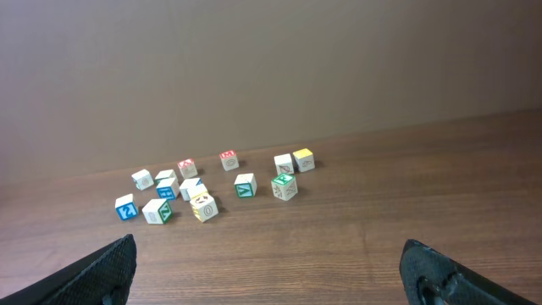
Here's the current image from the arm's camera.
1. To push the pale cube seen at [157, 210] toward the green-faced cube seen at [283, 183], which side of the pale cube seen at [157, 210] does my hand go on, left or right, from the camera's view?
Left
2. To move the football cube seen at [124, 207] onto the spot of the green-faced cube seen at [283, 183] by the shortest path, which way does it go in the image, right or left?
Right
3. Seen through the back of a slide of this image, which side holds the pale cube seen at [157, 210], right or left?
Right
